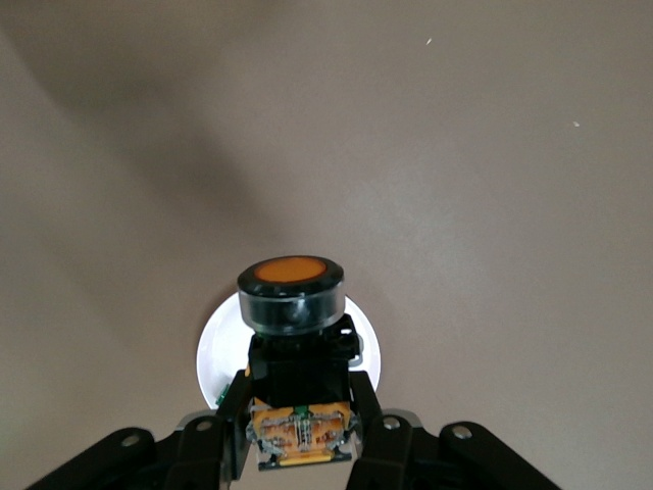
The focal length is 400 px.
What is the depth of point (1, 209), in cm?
37.1
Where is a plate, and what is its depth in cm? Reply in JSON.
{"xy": [214, 352], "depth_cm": 40.1}
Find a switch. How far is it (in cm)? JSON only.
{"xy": [290, 290], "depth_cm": 12.3}
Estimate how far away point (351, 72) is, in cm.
36.8
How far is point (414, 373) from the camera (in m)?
0.42
